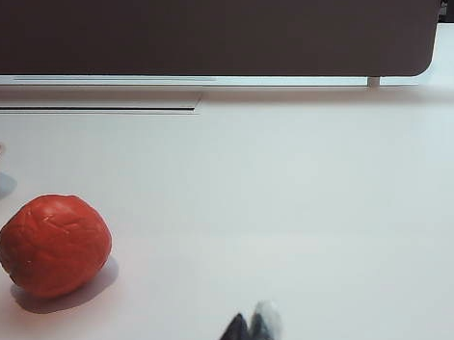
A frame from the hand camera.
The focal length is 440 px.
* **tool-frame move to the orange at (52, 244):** Left 0.161 meters, down 0.133 meters and forward 0.162 meters
